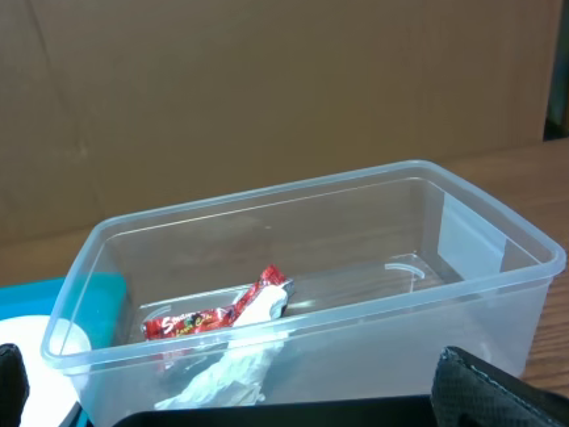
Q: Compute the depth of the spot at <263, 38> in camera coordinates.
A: The spot at <263, 38> sits about 21.2 in away.
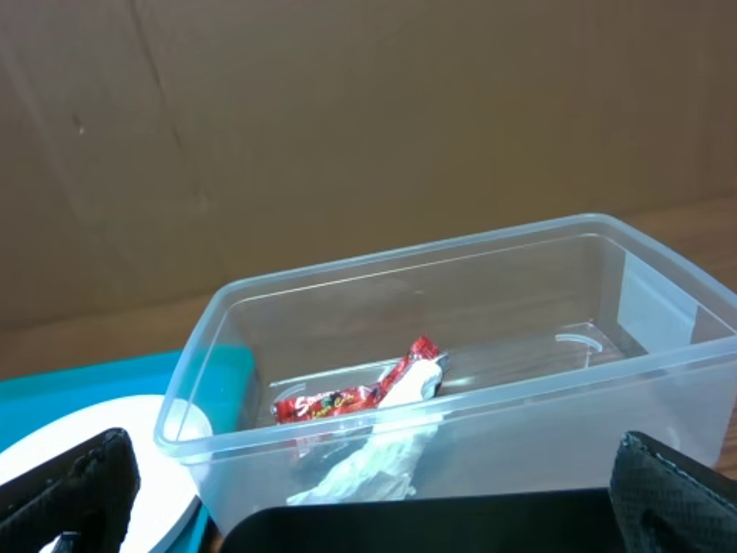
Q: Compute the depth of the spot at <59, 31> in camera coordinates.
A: The spot at <59, 31> sits about 19.7 in away.
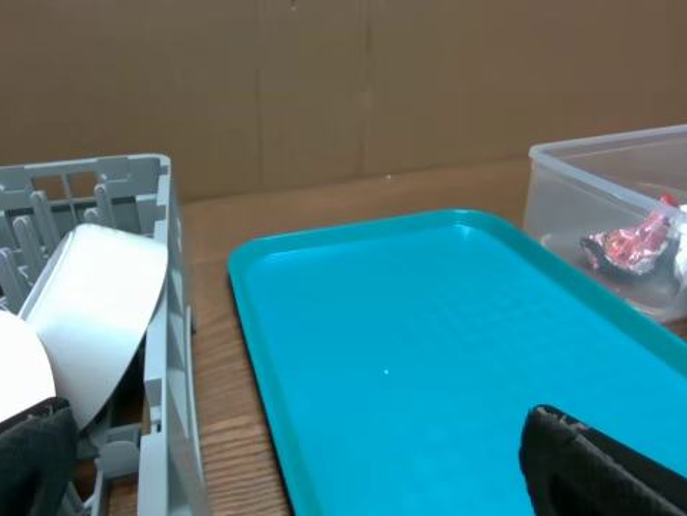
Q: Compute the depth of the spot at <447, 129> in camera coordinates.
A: The spot at <447, 129> sits about 27.0 in away.
